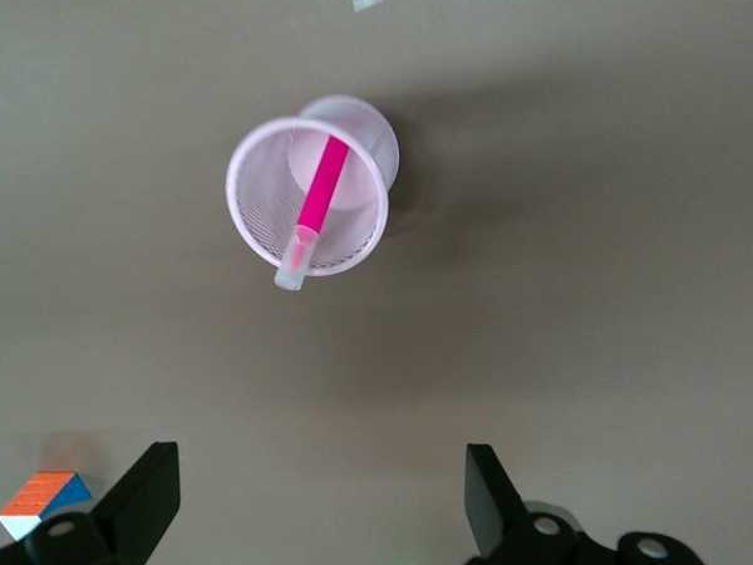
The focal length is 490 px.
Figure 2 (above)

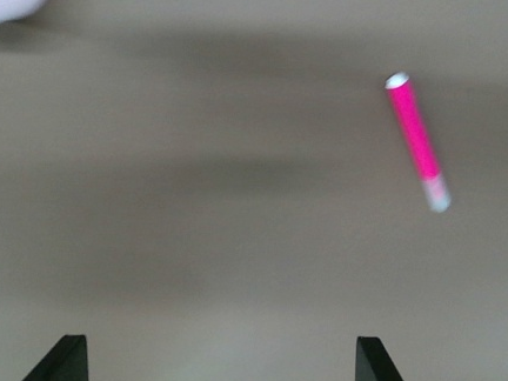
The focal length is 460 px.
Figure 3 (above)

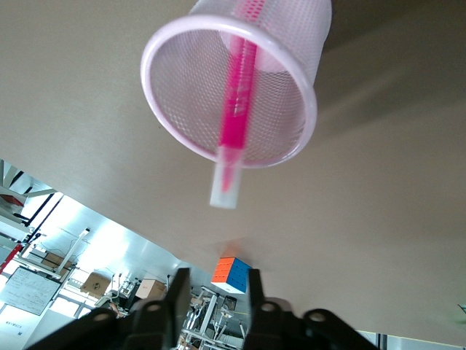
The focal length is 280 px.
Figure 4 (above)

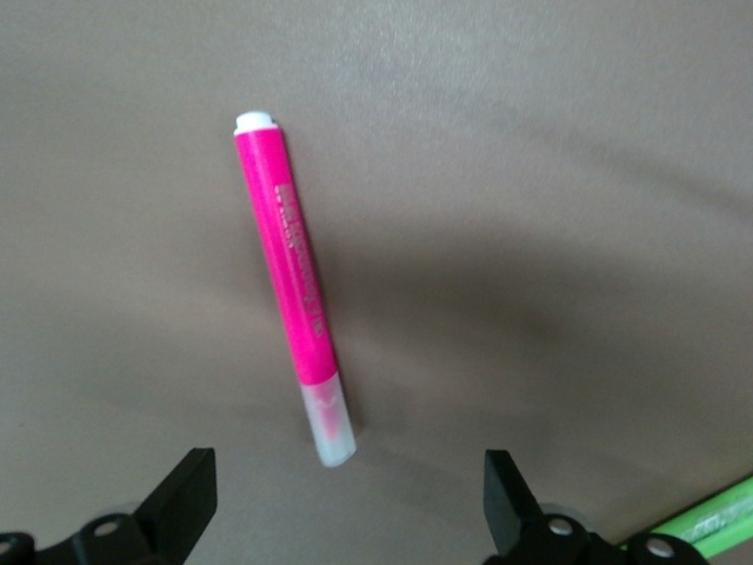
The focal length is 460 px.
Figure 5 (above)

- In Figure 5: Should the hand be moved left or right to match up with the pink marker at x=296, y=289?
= left
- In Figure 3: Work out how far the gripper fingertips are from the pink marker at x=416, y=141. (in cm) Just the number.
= 27.3
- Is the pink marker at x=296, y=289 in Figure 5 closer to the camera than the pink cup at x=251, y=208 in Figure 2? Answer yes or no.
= yes
